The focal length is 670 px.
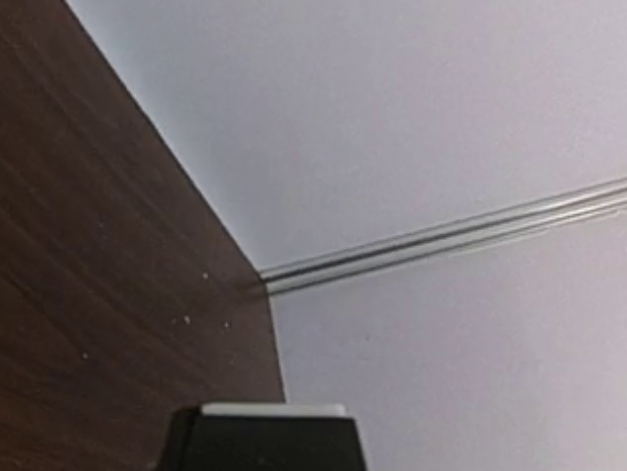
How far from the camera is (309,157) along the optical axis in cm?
68.3

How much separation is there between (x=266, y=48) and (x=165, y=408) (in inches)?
11.69

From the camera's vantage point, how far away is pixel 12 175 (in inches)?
11.40

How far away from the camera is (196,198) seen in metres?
0.626

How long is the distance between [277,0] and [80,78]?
17.0cm

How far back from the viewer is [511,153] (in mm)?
764

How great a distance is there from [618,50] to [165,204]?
47.7 cm

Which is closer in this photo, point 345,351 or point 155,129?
point 155,129

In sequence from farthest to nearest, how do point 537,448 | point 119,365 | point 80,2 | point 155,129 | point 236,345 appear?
1. point 537,448
2. point 236,345
3. point 155,129
4. point 80,2
5. point 119,365

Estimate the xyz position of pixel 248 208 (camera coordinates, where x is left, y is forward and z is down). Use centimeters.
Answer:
(7.4, 74.7, -3.0)

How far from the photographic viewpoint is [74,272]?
33.1cm

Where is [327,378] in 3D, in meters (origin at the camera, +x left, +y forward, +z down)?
(-0.019, 0.853, 0.186)

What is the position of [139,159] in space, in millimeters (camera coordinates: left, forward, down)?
(130, 487, -58)

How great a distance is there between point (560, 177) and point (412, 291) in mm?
252

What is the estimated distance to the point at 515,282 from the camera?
0.871 m

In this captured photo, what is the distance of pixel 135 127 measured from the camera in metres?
0.493

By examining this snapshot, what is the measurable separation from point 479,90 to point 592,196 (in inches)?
13.26

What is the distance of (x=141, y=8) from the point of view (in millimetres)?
459

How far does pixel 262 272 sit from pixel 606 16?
0.541 m

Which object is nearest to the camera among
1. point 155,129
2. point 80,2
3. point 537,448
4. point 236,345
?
point 80,2

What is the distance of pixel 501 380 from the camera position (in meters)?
0.815

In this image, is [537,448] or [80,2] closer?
[80,2]

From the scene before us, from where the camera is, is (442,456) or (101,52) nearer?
(101,52)
